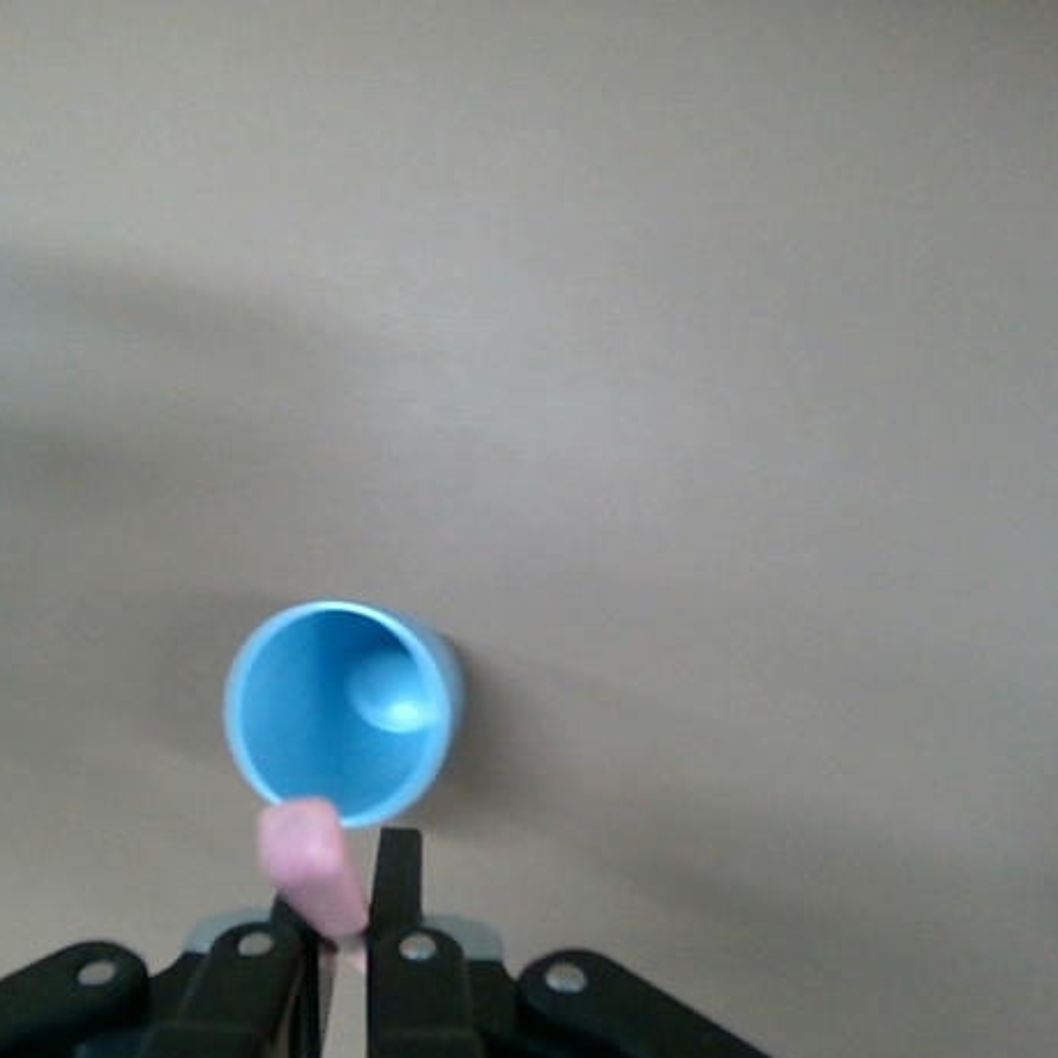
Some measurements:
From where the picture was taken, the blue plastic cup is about 40.4 centimeters away.
